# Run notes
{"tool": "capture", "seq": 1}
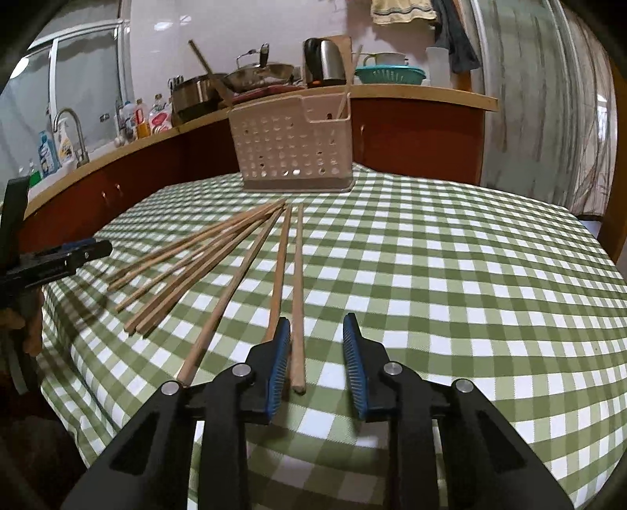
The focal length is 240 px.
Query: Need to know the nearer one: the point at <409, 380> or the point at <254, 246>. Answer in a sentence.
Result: Of the point at <409, 380> and the point at <254, 246>, the lower depth value goes to the point at <409, 380>.
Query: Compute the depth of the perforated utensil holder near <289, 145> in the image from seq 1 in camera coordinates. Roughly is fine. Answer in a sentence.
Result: The perforated utensil holder near <289, 145> in the image from seq 1 has a depth from the camera of 31 cm.
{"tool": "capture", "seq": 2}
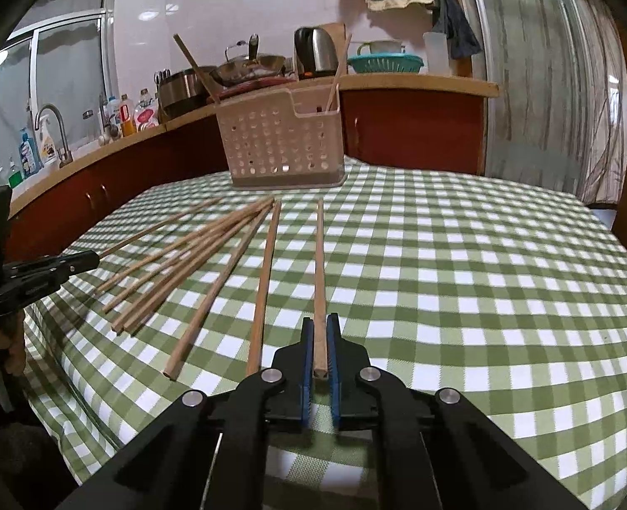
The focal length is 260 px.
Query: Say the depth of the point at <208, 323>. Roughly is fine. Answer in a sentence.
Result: The point at <208, 323> lies at roughly 16 cm from the camera.
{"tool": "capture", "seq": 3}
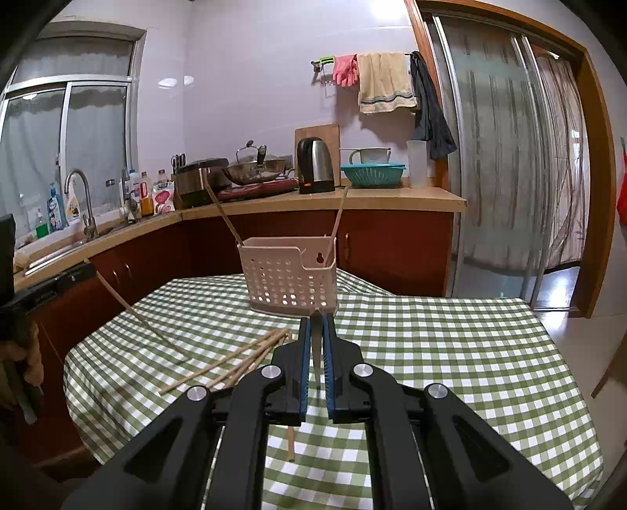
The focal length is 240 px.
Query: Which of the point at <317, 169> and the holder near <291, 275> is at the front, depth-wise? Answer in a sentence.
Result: Of the two, the point at <317, 169> and the holder near <291, 275>, the one nearest the camera is the holder near <291, 275>.
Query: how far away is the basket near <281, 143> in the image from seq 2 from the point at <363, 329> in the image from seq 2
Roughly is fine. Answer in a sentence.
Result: The estimated distance from the basket near <281, 143> in the image from seq 2 to the point at <363, 329> in the image from seq 2 is 28 cm.
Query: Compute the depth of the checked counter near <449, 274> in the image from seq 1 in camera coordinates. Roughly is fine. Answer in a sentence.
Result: The camera sees the checked counter near <449, 274> in the image from seq 1 at a depth of 17 cm.
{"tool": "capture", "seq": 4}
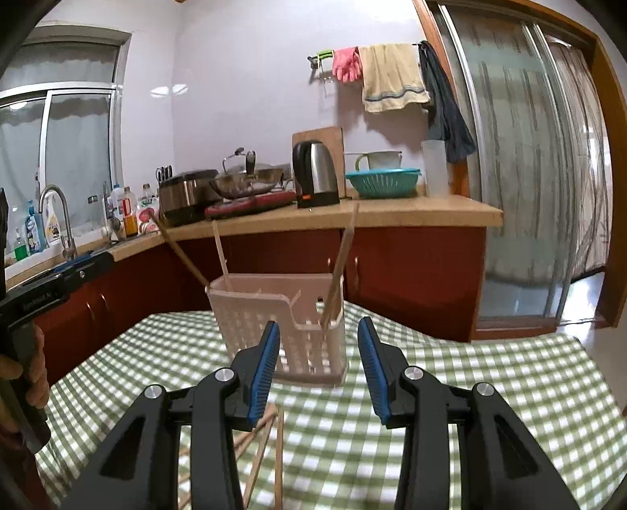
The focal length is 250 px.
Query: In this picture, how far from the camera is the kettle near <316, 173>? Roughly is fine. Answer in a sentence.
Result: The camera sees the kettle near <316, 173> at a depth of 77 cm.
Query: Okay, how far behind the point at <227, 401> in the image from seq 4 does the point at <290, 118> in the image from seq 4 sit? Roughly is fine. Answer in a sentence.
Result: Relative to the camera, the point at <290, 118> in the image from seq 4 is deeper than the point at <227, 401> in the image from seq 4 by 107 cm.
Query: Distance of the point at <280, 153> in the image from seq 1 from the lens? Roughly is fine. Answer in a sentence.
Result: The camera is separated from the point at <280, 153> in the image from seq 1 by 32 cm.
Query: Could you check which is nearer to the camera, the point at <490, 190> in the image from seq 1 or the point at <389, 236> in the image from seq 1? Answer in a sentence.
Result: From the camera's viewpoint, the closer of the point at <490, 190> in the image from seq 1 and the point at <389, 236> in the image from seq 1 is the point at <389, 236> in the image from seq 1.
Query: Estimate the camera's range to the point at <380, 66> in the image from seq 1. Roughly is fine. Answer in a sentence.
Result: The distance between the camera and the point at <380, 66> in the image from seq 1 comes out to 63 cm.
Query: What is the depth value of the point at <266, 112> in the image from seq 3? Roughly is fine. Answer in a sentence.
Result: From the lens, the point at <266, 112> in the image from seq 3 is about 124 cm away.
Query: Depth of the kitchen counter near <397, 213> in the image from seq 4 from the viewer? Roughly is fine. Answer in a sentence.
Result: The estimated depth of the kitchen counter near <397, 213> in the image from seq 4 from the camera is 55 cm.
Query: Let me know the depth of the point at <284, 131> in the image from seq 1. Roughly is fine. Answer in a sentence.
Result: The estimated depth of the point at <284, 131> in the image from seq 1 from the camera is 30 cm.
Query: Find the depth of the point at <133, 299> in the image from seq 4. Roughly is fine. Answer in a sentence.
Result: The camera is separated from the point at <133, 299> in the image from seq 4 by 73 cm.
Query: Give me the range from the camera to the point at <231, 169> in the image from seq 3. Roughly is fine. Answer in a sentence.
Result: The estimated depth of the point at <231, 169> in the image from seq 3 from the camera is 102 cm.
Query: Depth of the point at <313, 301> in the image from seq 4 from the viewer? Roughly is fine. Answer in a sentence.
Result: From the lens, the point at <313, 301> in the image from seq 4 is about 33 cm away.
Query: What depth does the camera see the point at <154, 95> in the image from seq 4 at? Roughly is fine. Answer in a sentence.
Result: The distance between the lens and the point at <154, 95> in the image from seq 4 is 122 cm.
